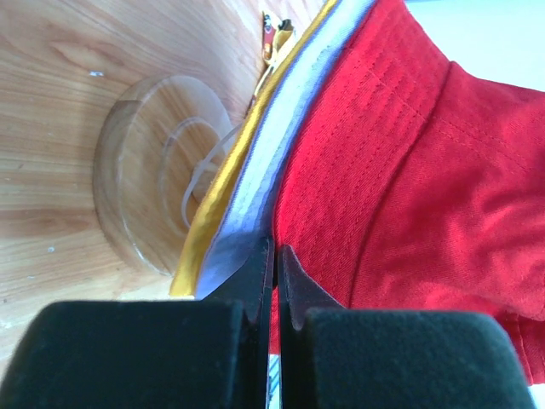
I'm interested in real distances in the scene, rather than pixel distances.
The distance of the point at (x=285, y=49) from the point at (x=31, y=169) is about 367 mm.
Looking at the point at (x=285, y=49) and the point at (x=212, y=209), what sits nearer the lens is the point at (x=212, y=209).
The point at (x=311, y=169) lies at roughly 152 mm from the camera.
distance from the point at (x=152, y=213) to the point at (x=212, y=209) is roughly 106 mm
The distance separating the point at (x=311, y=169) and the point at (x=189, y=17) is roughly 203 mm.
From the lens, the point at (x=31, y=169) is about 164 mm away.
